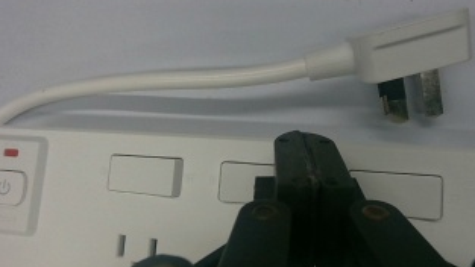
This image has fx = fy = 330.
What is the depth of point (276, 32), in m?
0.14
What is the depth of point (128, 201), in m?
0.12
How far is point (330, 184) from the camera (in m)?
0.07
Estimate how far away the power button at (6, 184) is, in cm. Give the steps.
True size ~ 1.4 cm
Endpoints: (6, 170), (6, 205)
Apparent size = 205 - 170 = 35 px
Distance from the camera = focal length * true size / apparent size = 330 * 1.4 / 35 = 13.2 cm
